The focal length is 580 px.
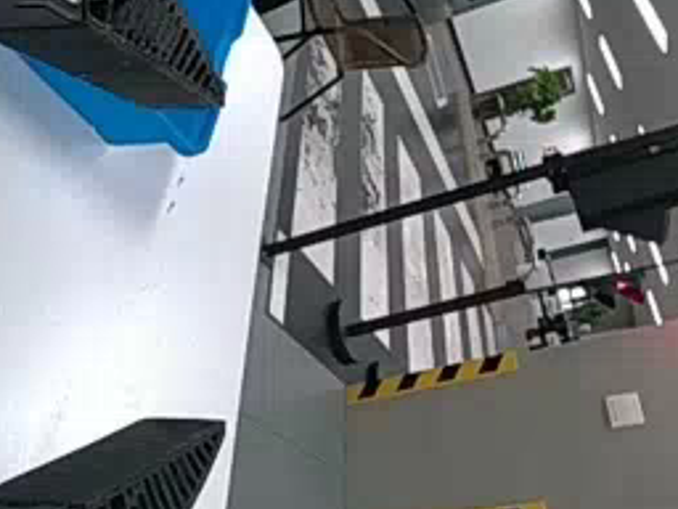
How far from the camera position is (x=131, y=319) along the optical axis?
0.49 meters

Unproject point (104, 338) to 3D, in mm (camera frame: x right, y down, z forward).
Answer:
(-174, 63, 465)

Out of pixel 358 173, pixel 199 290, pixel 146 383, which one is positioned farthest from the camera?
pixel 358 173

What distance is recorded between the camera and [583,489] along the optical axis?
1948 mm

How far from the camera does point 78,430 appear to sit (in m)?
0.42

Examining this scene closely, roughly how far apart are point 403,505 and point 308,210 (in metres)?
1.42

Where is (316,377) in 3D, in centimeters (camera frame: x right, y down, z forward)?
(-8.5, 51.5, 244.5)

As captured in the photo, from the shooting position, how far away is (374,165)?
4.07 m

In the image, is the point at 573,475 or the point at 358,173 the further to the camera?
the point at 358,173

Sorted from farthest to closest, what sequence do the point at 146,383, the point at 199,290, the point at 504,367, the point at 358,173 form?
the point at 358,173 → the point at 504,367 → the point at 199,290 → the point at 146,383

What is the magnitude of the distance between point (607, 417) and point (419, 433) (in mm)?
763

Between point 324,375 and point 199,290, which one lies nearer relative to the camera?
point 199,290

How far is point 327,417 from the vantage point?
2.42 m

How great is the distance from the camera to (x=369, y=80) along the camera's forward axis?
180.08 inches

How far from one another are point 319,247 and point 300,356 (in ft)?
2.13

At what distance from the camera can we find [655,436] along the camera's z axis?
1.93 metres

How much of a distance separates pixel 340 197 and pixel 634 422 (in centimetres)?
197.0

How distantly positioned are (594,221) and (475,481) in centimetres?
108.5

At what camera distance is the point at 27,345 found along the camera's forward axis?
409 mm

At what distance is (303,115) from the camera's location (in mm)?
3134

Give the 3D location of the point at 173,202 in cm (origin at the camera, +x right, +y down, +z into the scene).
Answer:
(-15.3, -4.9, 57.3)

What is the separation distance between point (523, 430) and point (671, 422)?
549mm
